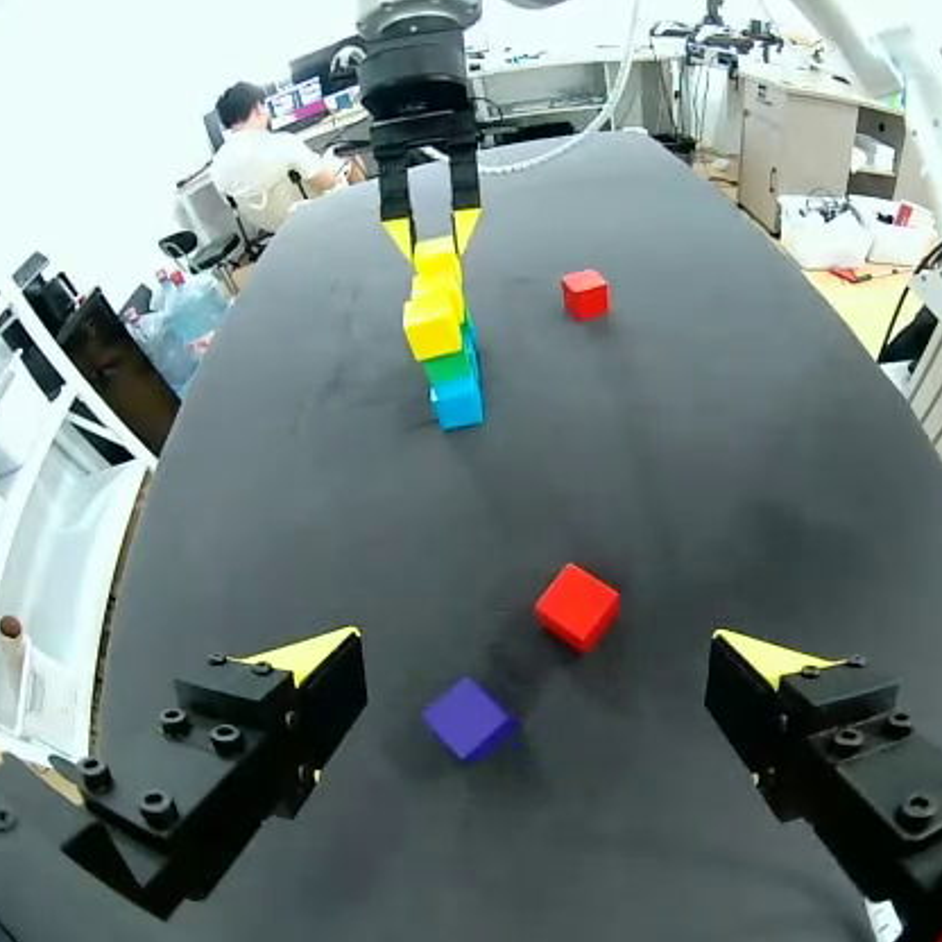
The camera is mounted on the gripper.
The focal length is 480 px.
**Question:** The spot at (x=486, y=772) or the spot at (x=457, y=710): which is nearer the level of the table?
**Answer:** the spot at (x=486, y=772)

